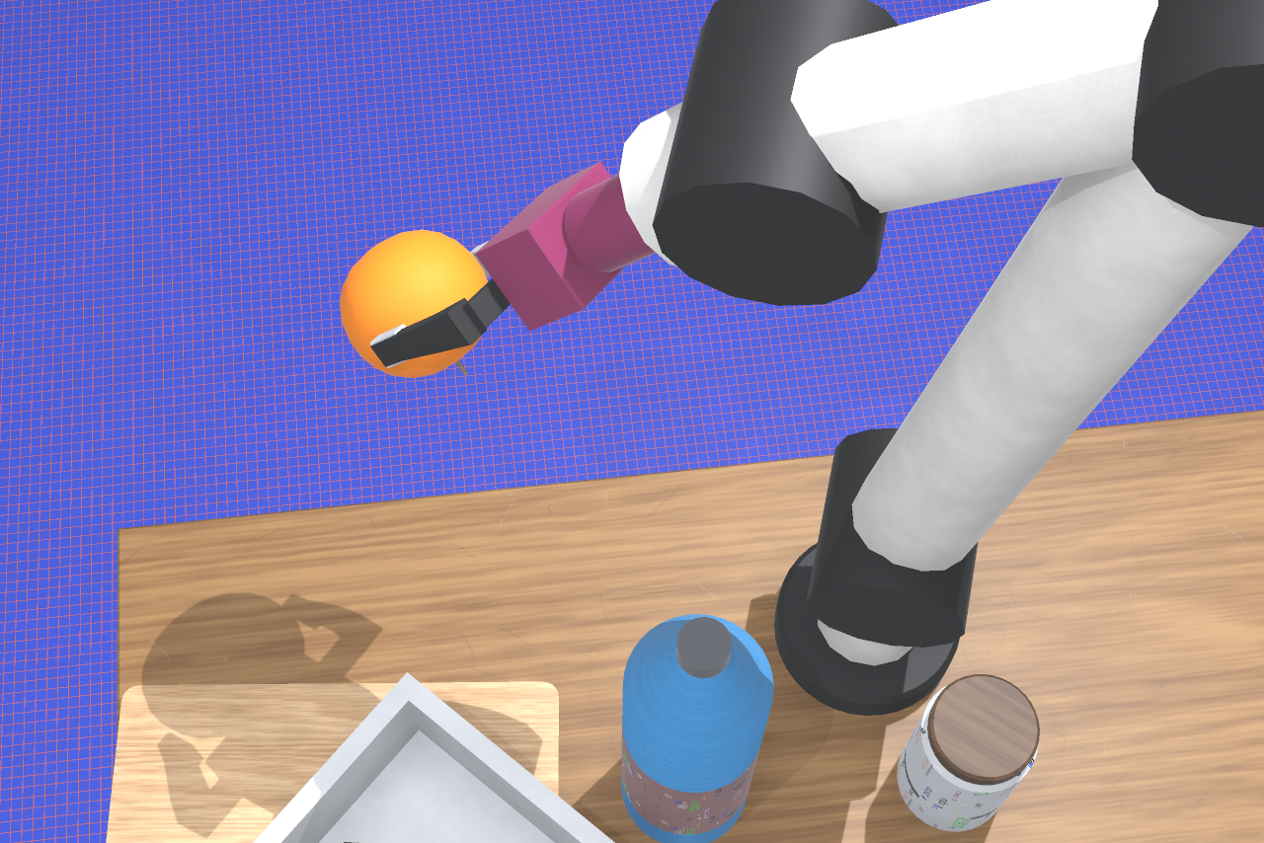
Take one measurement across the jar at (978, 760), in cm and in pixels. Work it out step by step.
Actual size ≈ 7.2 cm
Opposite edges: (921, 717), (1014, 787)
Size in pixels = √((1014 − 921)² + (787 − 717)²) = 116 px
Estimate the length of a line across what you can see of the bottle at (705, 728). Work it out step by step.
Actual size ≈ 8.5 cm
Opposite edges: (623, 727), (765, 730)
Size in pixels = √((765 − 623)² + (730 − 727)²) = 142 px
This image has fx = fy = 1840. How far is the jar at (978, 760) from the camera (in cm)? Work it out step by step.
Distance from the camera = focal length × actual size ÷ size in pixels = 1840 × 7.2 ÷ 116 = 114.2 cm
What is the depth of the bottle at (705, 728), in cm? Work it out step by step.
Distance from the camera = focal length × actual size ÷ size in pixels = 1840 × 8.5 ÷ 142 = 110.1 cm
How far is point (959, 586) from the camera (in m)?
1.127
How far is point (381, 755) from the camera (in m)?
1.256
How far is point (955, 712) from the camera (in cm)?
116.7
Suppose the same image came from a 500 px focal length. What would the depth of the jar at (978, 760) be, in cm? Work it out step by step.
Distance from the camera = focal length × actual size ÷ size in pixels = 500 × 7.2 ÷ 116 = 31.0 cm
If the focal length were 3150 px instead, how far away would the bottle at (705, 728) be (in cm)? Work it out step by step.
Distance from the camera = focal length × actual size ÷ size in pixels = 3150 × 8.5 ÷ 142 = 188.6 cm
